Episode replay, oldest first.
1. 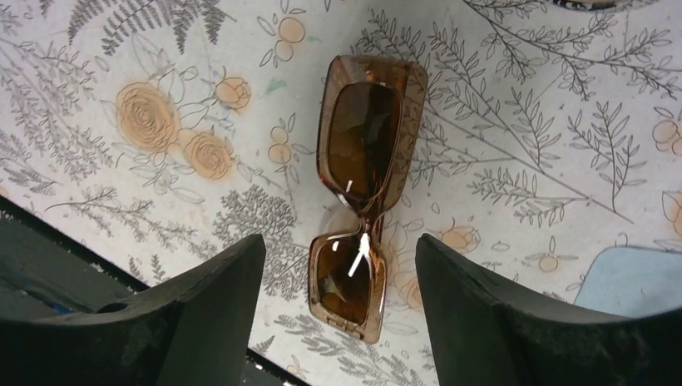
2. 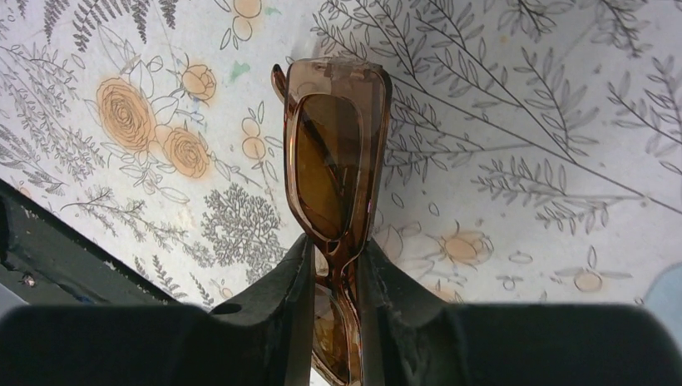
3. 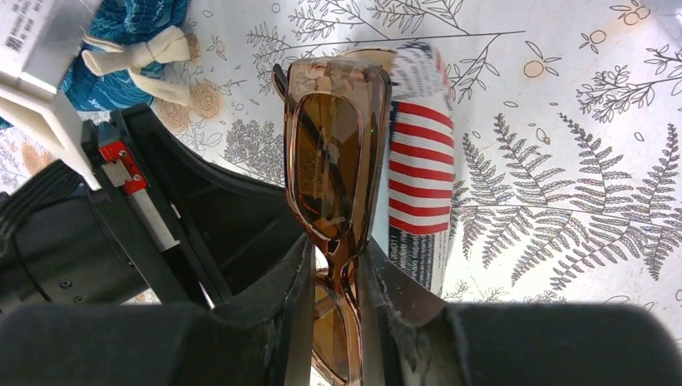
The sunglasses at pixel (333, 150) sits 12.4 cm from the camera.
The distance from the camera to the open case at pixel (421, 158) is 16.7 cm.
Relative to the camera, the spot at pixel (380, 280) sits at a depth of 9.2 cm.
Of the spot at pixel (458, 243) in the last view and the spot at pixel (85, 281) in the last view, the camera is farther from the spot at pixel (458, 243) in the last view.
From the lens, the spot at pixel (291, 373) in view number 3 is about 6.6 cm away.
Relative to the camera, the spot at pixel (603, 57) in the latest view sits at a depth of 16.3 cm.
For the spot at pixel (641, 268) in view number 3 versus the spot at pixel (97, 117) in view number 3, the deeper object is the spot at pixel (97, 117) in view number 3.
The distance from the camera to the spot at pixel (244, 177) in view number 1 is 20.3 cm.
